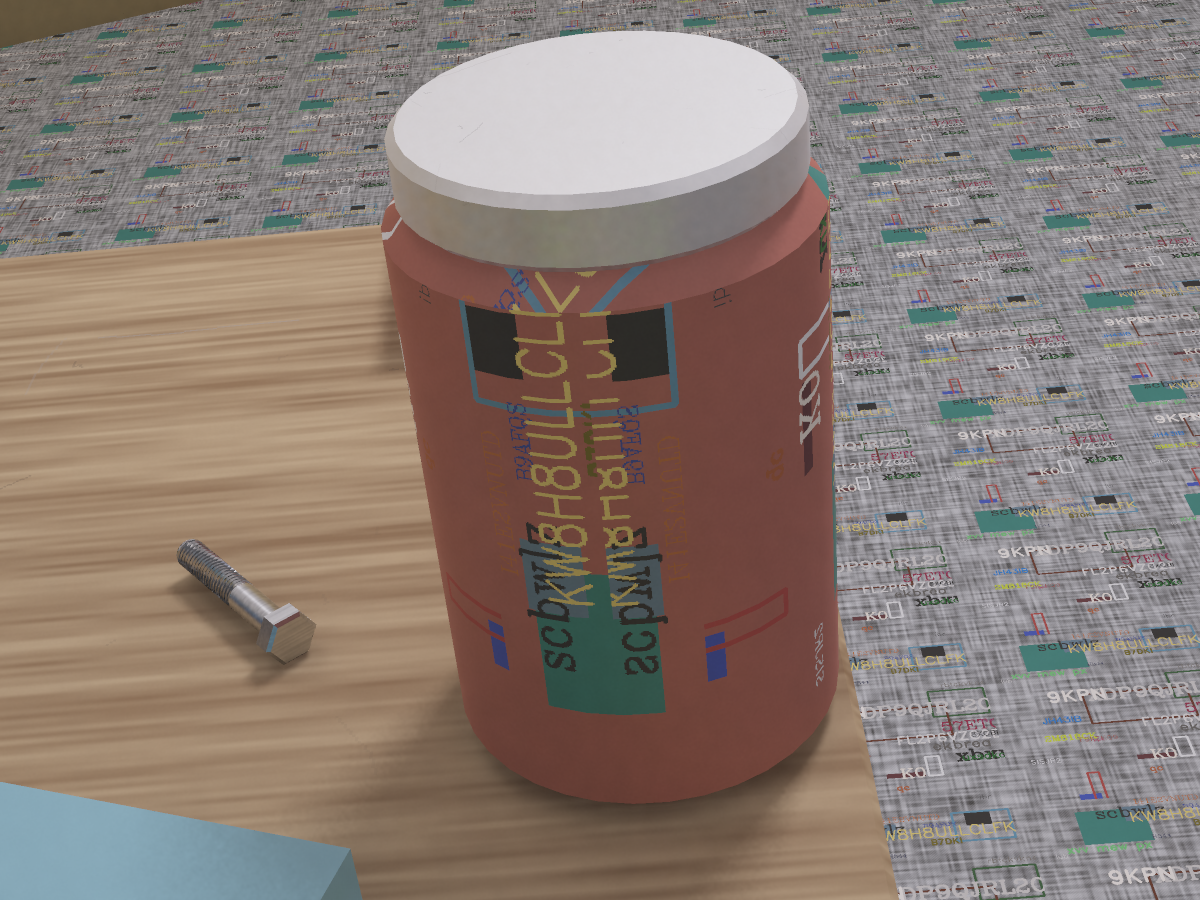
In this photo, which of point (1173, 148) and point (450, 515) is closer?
point (450, 515)

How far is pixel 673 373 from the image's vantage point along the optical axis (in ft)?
1.037

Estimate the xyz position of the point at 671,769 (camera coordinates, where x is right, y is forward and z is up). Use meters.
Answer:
(0.015, 0.368, -0.066)

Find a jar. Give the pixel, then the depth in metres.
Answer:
(624, 404), 0.318 metres

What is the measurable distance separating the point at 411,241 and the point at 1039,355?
1.979 metres

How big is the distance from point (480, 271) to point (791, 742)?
0.130 metres

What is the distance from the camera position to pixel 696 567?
0.341 meters

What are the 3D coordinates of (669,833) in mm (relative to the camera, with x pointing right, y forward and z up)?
(15, 373, -80)

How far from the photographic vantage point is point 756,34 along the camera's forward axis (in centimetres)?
320.9

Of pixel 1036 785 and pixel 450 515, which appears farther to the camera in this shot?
pixel 1036 785

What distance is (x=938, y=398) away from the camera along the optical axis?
2157 mm

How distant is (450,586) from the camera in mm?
372

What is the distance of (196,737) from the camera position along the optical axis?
0.412m

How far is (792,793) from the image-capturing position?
380 millimetres

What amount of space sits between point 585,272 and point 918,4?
122.46 inches

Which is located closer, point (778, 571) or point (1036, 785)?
point (778, 571)

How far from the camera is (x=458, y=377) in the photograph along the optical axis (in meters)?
0.327

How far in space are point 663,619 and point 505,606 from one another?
3.2 centimetres
